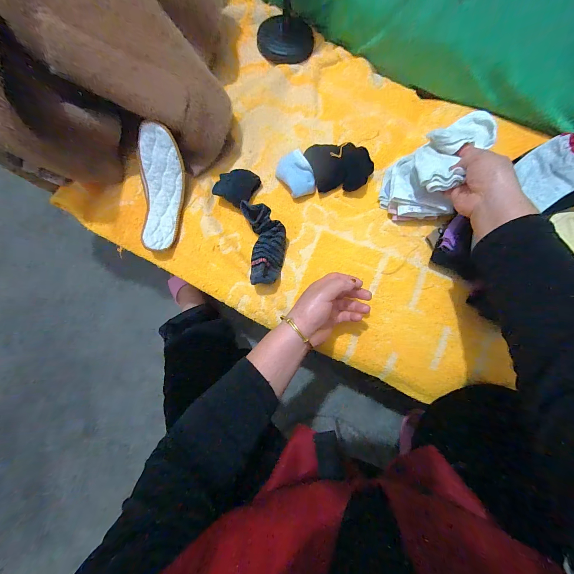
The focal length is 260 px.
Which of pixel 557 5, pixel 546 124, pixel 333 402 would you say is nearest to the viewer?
pixel 557 5

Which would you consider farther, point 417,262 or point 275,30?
point 275,30

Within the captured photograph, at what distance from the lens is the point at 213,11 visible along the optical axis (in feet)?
1.43

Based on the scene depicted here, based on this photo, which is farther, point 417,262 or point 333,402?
point 333,402

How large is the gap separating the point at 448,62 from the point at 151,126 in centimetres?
53.2

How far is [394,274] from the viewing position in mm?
449

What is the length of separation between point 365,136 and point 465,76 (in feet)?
0.67

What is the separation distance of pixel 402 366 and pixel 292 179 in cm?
37.4

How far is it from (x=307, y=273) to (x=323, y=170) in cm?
18.8

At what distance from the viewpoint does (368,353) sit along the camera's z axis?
0.45 meters

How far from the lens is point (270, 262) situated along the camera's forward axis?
0.43 meters

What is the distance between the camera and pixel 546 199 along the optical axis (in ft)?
1.34

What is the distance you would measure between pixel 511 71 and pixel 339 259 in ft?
1.37

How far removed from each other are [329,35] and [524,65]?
34.1cm

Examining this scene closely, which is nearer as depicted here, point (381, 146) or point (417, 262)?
point (417, 262)

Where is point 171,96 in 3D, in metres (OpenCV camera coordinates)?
(-0.164, -0.270, 0.369)

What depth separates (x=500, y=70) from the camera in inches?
17.33

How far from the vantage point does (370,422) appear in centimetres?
74.1

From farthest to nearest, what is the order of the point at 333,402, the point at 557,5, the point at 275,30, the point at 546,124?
1. the point at 333,402
2. the point at 275,30
3. the point at 546,124
4. the point at 557,5

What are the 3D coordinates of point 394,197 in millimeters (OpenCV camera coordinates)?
(180, -149, 434)

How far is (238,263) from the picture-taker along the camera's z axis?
1.501 feet

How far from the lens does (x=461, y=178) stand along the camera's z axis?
0.37 m

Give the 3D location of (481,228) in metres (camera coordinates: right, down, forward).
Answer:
(0.251, -0.075, 0.335)
